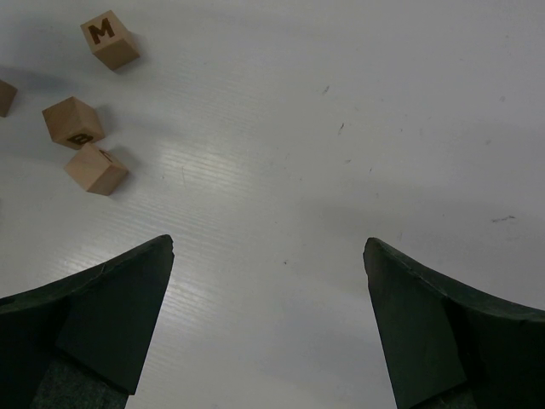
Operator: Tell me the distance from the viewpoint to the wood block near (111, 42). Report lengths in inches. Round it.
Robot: Maybe 11 in.
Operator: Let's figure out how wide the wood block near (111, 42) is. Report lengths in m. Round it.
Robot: Approximately 0.04 m.
